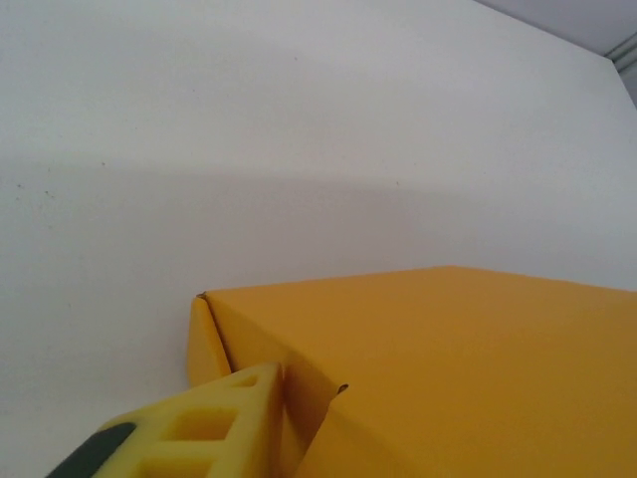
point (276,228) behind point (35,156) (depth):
4.6 centimetres.
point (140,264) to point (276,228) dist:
7.3 centimetres.
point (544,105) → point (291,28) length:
32.4 centimetres.
